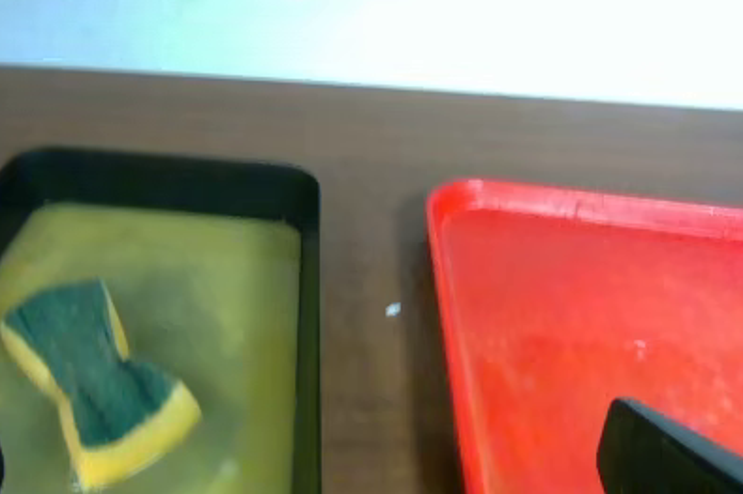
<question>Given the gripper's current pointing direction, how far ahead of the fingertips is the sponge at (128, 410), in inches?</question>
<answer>4.4 in.</answer>
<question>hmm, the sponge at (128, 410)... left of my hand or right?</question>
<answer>Left.</answer>
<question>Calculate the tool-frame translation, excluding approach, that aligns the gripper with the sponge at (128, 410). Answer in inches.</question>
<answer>2.7 in to the left, 3.9 in down.</answer>
